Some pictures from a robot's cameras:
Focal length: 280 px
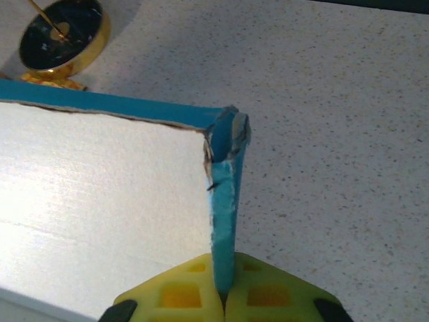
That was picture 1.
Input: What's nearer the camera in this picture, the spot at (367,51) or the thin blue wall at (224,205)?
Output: From the camera's viewpoint, the closer of the spot at (367,51) and the thin blue wall at (224,205) is the thin blue wall at (224,205).
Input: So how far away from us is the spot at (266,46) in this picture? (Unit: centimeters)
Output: Measured from the camera, the spot at (266,46) is 36.4 cm away.
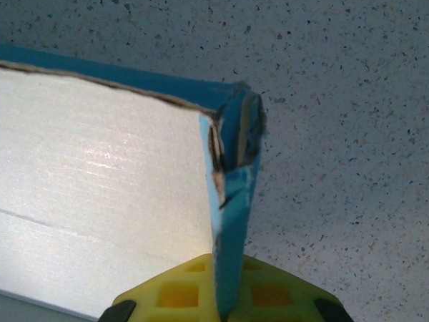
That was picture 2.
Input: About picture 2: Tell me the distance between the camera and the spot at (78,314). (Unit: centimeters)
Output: Seen from the camera, the spot at (78,314) lies at a depth of 18.2 cm.
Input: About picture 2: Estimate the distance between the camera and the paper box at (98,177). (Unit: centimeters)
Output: Along the camera's viewing axis, the paper box at (98,177) is 15.9 cm out.
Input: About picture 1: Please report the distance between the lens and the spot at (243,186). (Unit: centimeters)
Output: Judging by eye, the spot at (243,186) is 30.7 cm from the camera.
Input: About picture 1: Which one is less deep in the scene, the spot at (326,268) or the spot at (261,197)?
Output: Between the spot at (261,197) and the spot at (326,268), the nearer to the camera turns out to be the spot at (326,268).
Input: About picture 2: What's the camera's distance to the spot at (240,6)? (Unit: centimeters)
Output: The estimated depth of the spot at (240,6) from the camera is 16.7 cm.
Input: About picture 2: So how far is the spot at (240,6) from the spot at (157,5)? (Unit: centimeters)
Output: The straight-line distance between the spot at (240,6) and the spot at (157,5) is 4.8 cm.
